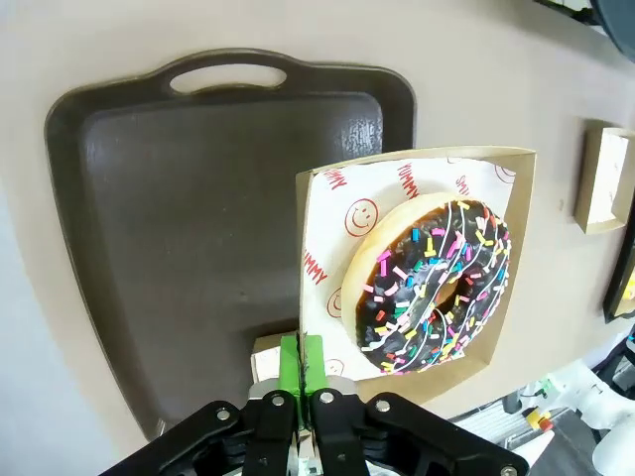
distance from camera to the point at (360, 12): 0.251 m
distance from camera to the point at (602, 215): 0.422 m
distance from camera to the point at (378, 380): 0.196 m
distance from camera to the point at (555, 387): 0.750 m
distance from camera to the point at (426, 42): 0.273 m
